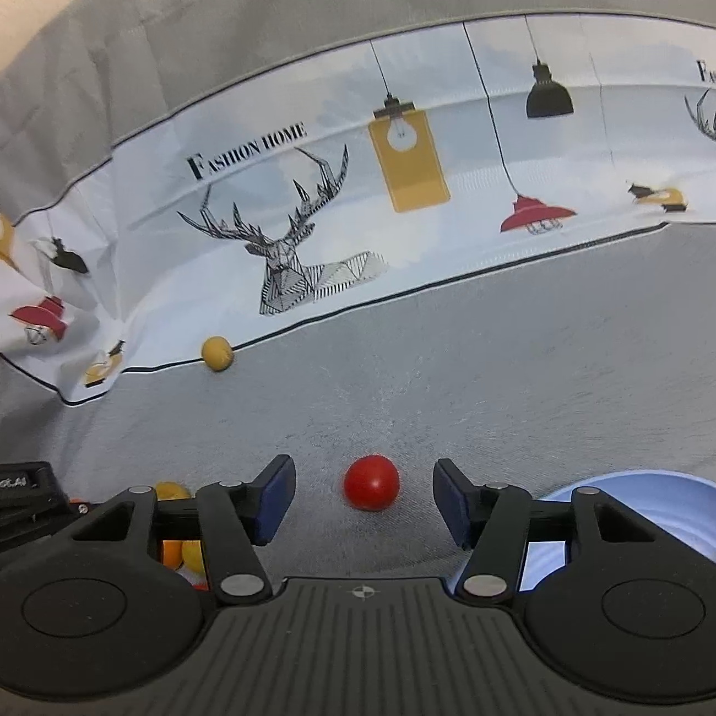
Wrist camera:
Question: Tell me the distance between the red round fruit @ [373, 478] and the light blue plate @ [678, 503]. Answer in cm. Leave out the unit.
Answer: 16.4

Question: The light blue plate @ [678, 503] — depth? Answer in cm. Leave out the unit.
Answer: 15.3

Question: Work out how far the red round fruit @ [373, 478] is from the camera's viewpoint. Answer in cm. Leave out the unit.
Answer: 21.4

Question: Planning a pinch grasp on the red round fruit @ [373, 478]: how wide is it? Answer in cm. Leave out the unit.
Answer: 3.0

